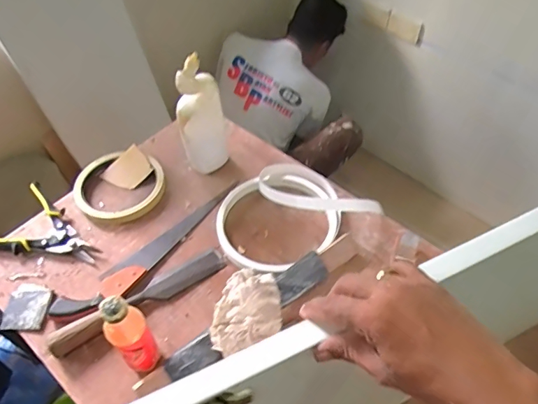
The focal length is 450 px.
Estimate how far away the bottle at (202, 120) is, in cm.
87.8
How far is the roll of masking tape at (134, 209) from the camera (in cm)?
93.0
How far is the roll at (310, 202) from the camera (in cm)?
86.3
